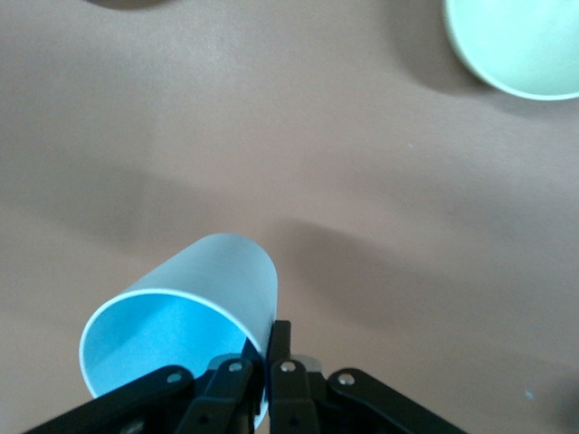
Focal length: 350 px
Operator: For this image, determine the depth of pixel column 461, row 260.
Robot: Roughly 12.0 in from the viewpoint.
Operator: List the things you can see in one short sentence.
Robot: There is a light blue cup, part of a mint green round dish or cup, a black gripper and a plain greyish-beige surface.
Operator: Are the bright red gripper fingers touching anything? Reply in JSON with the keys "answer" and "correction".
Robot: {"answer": "Yes, they are at the rim of a light blue cup.", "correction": "The gripper fingers are black, not bright red."}
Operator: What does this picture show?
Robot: A black gripper holds a light blue cup by its rim over a plain greyish surface, with part of a mint green rounded container in the top right corner.
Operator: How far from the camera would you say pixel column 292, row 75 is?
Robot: The depth is 10.6 in.
